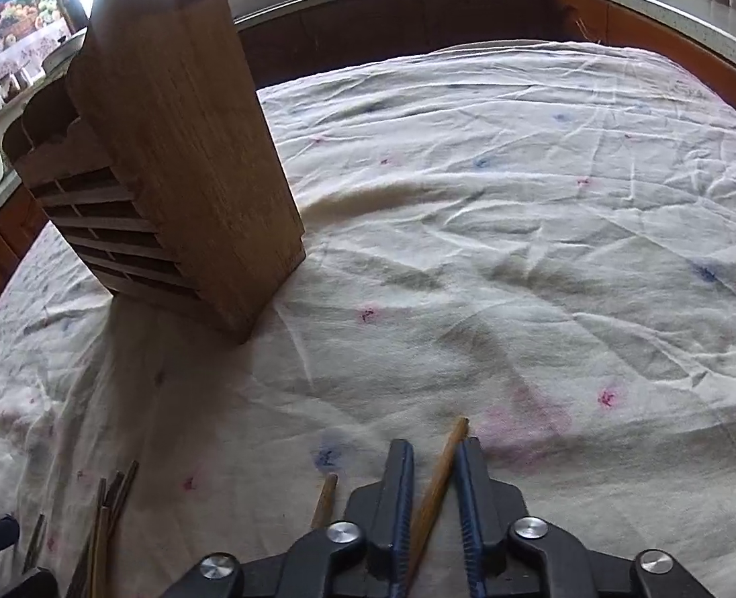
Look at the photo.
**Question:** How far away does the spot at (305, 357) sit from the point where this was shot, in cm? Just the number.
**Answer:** 16.2

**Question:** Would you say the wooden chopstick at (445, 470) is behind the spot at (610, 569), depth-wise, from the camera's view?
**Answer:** yes

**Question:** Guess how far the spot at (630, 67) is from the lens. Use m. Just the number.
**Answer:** 0.288

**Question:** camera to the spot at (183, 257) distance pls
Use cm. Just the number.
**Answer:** 14.5

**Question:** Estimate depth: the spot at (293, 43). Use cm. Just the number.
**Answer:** 109.6

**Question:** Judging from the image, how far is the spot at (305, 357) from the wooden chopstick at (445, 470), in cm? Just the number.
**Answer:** 7.2

